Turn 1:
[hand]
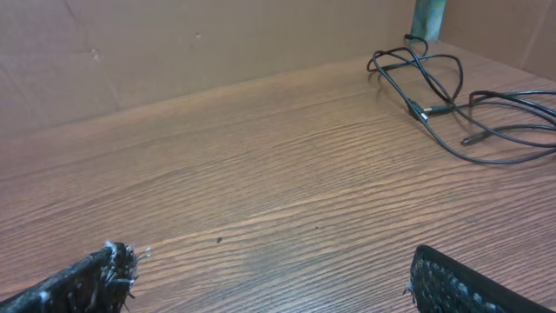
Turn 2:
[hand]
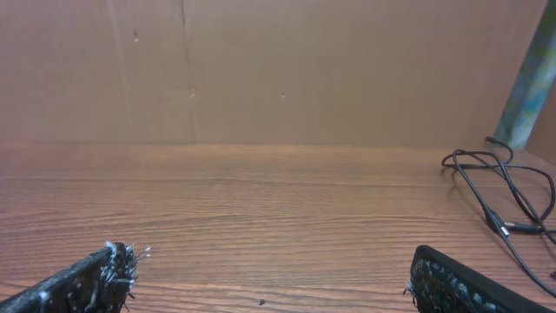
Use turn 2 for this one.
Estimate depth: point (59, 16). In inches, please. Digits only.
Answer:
21.2
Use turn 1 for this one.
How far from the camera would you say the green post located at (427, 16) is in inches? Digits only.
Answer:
25.5
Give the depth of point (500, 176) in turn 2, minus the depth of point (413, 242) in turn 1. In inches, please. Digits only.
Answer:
10.0
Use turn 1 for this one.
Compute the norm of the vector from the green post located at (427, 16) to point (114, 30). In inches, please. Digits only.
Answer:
26.2
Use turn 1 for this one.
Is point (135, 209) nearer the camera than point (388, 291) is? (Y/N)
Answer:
N
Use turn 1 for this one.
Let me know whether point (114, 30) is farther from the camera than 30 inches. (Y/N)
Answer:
N
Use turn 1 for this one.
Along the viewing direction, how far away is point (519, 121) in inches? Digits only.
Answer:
15.2
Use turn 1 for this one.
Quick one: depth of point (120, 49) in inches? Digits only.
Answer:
20.7
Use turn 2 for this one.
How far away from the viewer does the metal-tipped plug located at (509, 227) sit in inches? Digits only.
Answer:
15.0
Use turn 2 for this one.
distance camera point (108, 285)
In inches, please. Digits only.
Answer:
3.1
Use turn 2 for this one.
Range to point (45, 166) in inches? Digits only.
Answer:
21.2
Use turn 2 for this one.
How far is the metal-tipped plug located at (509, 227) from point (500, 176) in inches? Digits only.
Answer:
7.1
